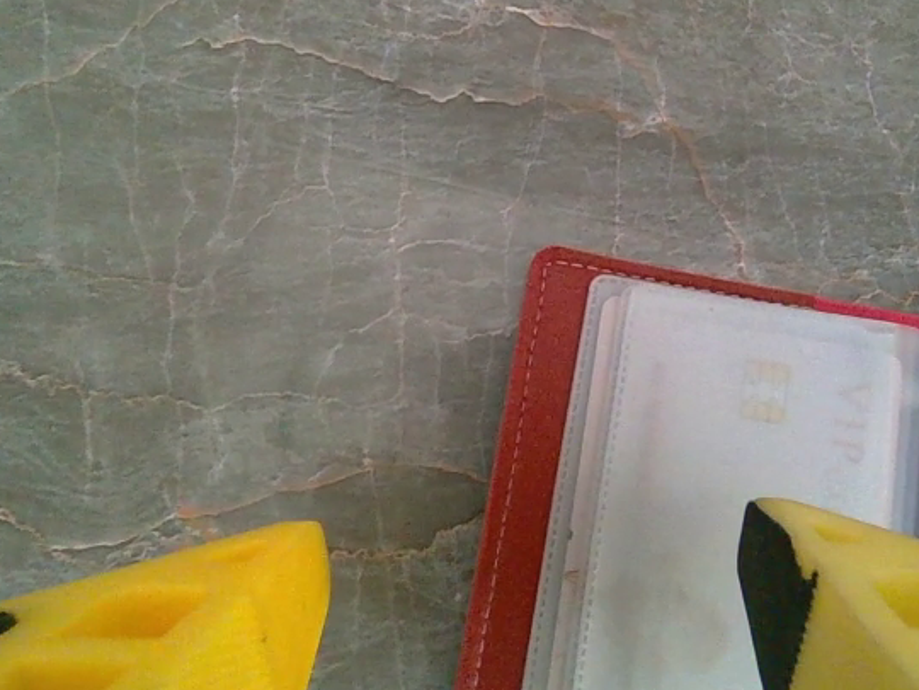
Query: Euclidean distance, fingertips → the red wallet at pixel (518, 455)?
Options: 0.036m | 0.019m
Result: 0.036m
